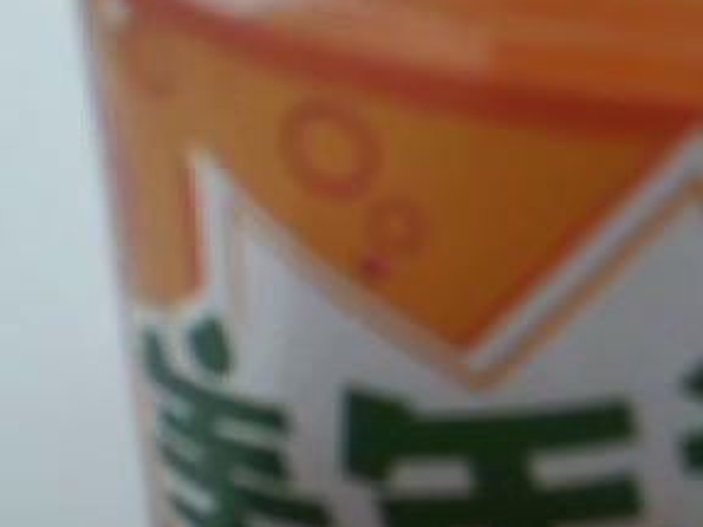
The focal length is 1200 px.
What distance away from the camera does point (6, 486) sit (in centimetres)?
23.3

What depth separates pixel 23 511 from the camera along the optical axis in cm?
22.8

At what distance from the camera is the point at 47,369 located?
0.850 feet

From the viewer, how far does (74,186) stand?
31.4 cm

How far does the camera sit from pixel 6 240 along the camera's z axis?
0.296 metres
